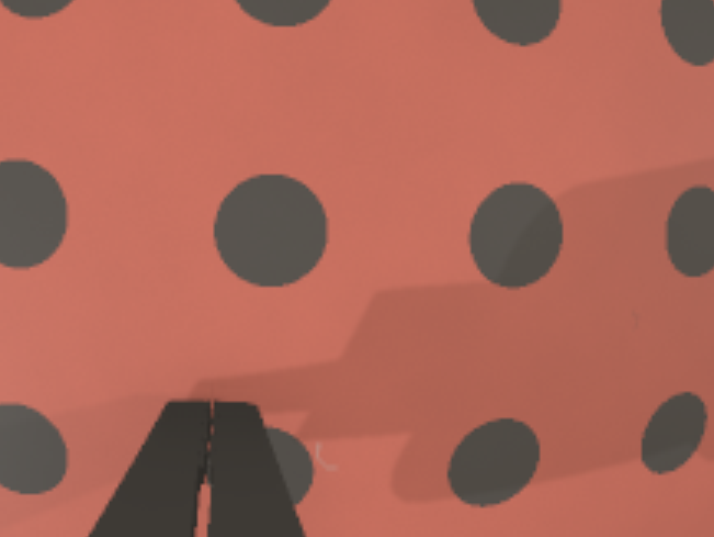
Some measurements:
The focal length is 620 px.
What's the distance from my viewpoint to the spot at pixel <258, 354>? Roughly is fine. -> 11cm
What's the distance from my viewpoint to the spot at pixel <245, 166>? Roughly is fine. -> 11cm
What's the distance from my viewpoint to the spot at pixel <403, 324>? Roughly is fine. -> 12cm
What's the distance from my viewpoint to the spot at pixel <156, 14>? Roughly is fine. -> 10cm
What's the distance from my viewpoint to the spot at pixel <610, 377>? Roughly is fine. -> 13cm
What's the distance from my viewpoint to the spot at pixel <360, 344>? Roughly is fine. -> 11cm
